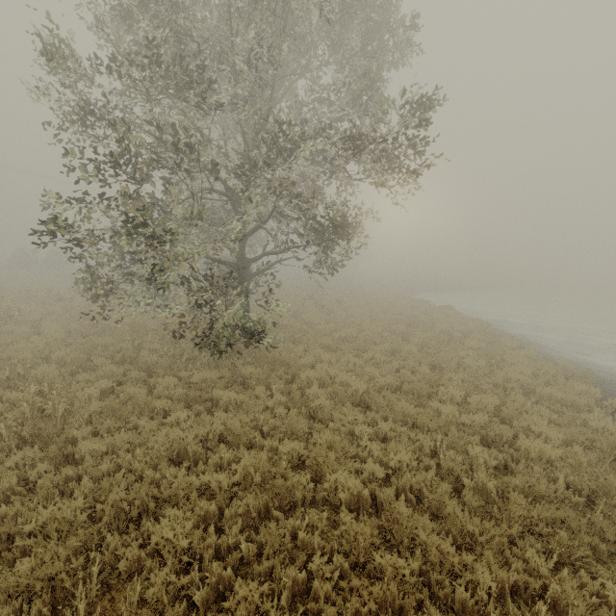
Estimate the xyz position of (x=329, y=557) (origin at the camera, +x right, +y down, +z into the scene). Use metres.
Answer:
(0.30, 3.46, 4.26)

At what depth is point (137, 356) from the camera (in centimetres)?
1096

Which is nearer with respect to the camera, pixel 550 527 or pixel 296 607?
pixel 296 607

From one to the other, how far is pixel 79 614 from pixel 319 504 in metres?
3.22

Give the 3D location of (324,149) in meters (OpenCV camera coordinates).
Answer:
(0.49, -4.65, 9.05)

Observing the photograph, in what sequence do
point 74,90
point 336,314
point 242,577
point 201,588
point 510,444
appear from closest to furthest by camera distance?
point 201,588 → point 242,577 → point 510,444 → point 74,90 → point 336,314

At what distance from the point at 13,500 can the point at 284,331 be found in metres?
10.4

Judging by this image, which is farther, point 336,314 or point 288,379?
point 336,314

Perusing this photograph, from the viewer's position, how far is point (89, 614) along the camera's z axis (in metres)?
3.45

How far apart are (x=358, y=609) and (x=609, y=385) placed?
1328 centimetres

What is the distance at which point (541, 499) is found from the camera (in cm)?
516

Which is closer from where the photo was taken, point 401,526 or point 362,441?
point 401,526

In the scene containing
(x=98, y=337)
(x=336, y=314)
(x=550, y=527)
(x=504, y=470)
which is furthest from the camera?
(x=336, y=314)

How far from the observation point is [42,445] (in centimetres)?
580

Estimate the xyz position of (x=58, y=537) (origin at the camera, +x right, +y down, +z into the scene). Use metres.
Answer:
(-3.50, 3.22, 4.32)

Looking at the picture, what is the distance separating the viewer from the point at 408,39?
32.6 feet

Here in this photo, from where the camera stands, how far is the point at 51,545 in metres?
3.90

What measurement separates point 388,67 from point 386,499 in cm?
1305

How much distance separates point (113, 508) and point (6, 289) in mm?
23805

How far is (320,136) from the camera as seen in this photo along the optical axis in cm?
839

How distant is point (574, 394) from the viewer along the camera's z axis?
9.49m

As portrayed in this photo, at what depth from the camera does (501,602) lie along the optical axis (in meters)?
3.83
